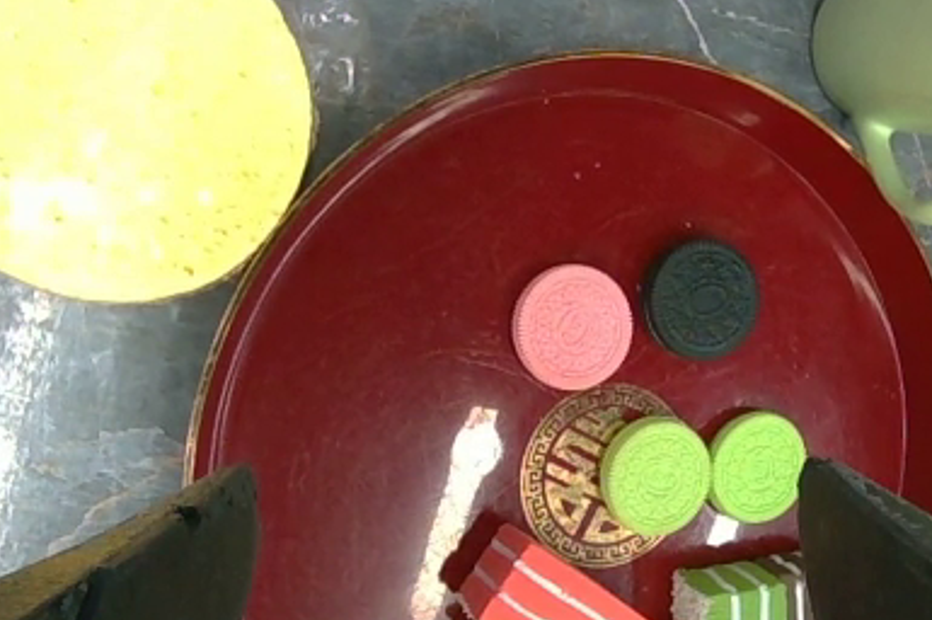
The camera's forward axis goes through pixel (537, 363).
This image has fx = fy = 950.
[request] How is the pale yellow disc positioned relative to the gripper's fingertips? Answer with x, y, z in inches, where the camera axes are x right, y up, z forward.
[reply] (-4.5, 3.6, 4.0)
